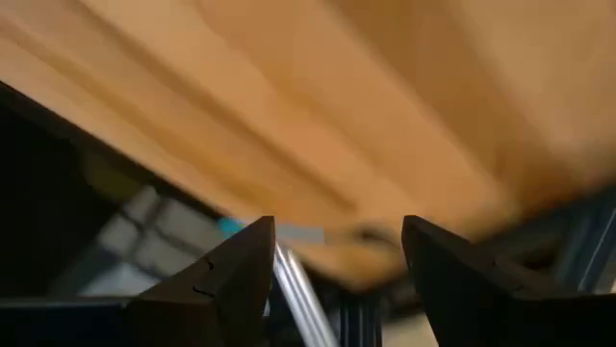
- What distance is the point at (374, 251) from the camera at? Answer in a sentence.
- I'd estimate 13.0 inches.
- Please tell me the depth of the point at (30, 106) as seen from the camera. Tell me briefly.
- Somewhere near 9.7 inches.
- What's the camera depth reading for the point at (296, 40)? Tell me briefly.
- 7.3 inches from the camera.
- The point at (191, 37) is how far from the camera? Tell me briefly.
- About 7.6 inches from the camera.
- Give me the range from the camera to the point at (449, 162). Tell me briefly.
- Somewhere near 9.3 inches.
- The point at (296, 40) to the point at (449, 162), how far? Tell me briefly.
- About 5.6 inches.
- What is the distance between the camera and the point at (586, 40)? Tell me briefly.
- Somewhere near 6.5 inches.
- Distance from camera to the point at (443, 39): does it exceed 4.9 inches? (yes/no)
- Yes
